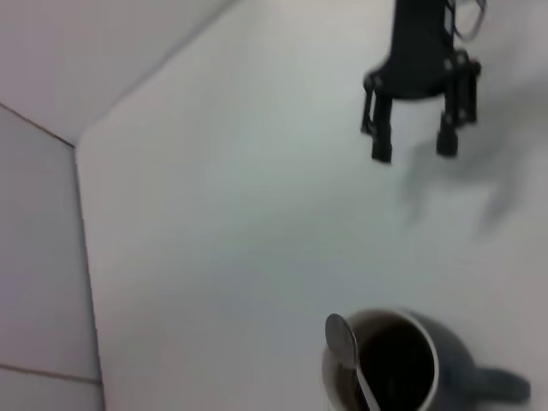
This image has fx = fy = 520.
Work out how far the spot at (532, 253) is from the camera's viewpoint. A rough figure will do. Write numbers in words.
three hundred sixty-seven millimetres
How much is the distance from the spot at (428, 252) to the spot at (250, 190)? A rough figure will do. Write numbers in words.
two hundred eight millimetres
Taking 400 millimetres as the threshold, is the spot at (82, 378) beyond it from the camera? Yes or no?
yes
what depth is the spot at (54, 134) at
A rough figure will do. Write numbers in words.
seven hundred ninety-nine millimetres
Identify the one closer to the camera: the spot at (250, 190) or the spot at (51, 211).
the spot at (250, 190)
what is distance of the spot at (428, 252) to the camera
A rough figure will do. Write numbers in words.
four hundred sixteen millimetres
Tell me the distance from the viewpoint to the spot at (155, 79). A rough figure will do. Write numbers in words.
seven hundred fifty-four millimetres
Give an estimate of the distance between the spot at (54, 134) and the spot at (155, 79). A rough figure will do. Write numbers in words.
one hundred eighty-four millimetres
